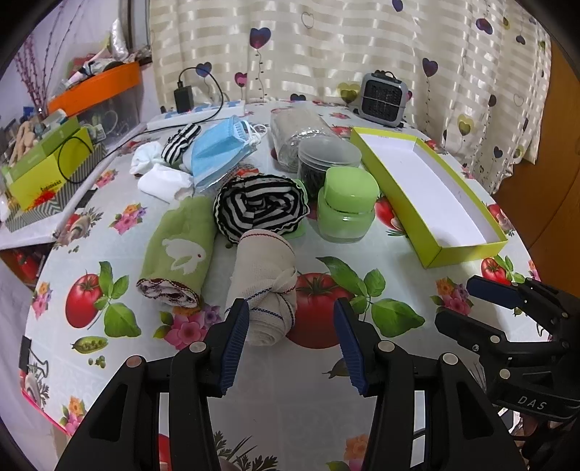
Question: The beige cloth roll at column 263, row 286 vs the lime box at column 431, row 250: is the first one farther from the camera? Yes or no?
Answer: No.

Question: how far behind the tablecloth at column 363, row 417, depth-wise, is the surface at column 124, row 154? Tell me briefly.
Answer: About 9.4 inches further away.

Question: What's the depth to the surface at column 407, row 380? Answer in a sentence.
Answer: It's about 2.2 inches away.

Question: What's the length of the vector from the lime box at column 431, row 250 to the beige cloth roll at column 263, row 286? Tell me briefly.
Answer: About 6.4 inches apart.

